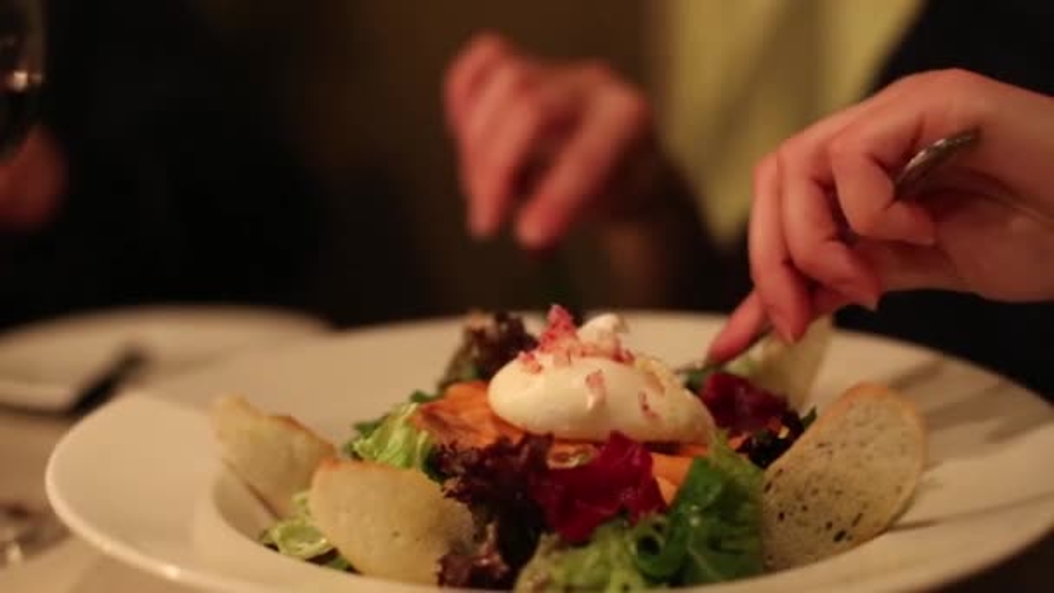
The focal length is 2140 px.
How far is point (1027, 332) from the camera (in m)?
1.177
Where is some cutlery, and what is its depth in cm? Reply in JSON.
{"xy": [900, 191], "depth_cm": 82.3}
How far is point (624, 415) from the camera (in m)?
0.821
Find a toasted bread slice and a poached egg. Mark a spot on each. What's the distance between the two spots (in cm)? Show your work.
Toasted bread slice: at (843, 477), depth ≈ 78.6 cm
Poached egg: at (595, 389), depth ≈ 81.7 cm
Difference in the image plane ≈ 9.5 cm
Depth difference = 81.7 - 78.6 = 3.1 cm
Total distance = sqrt(difference in the image plane^2 + depth difference^2) = sqrt(9.5^2 + 3.1^2) = 10.0 cm
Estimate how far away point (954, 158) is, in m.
0.813
